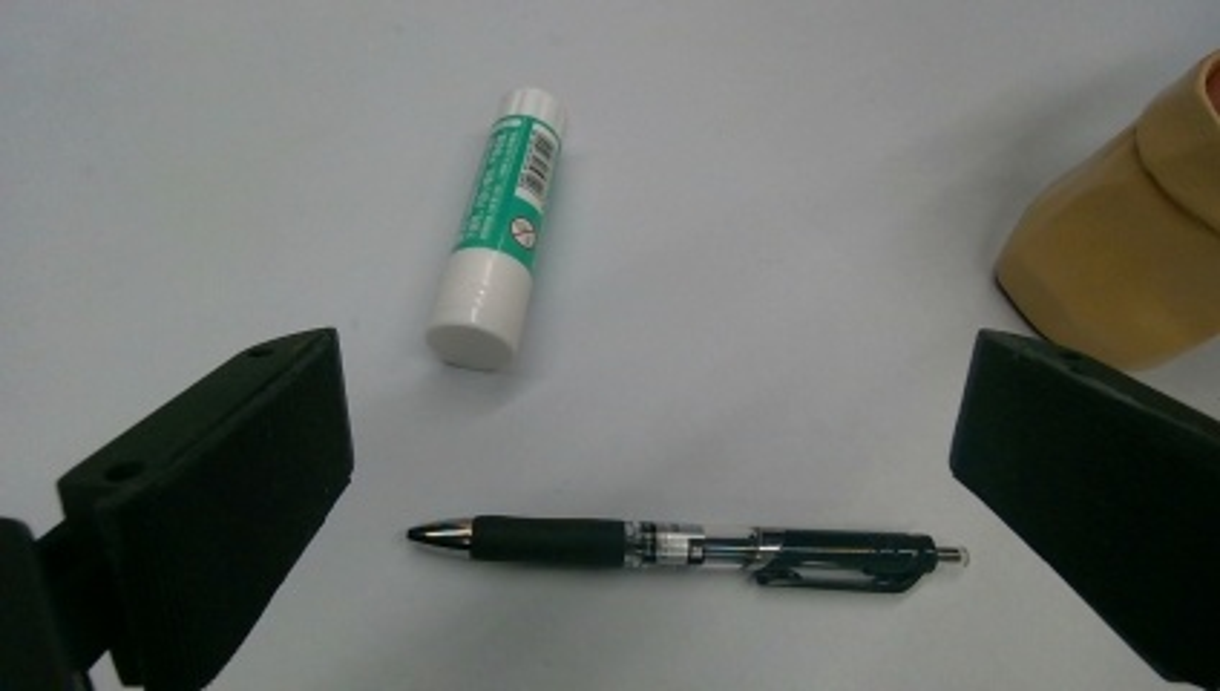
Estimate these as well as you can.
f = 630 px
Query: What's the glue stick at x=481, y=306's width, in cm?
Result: It measures about 2.2 cm.
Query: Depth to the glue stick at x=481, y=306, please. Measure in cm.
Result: About 16.9 cm.
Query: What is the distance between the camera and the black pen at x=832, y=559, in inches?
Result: Approximately 6.6 in.
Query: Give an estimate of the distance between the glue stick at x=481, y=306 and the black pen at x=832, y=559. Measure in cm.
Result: Somewhere around 11.6 cm.
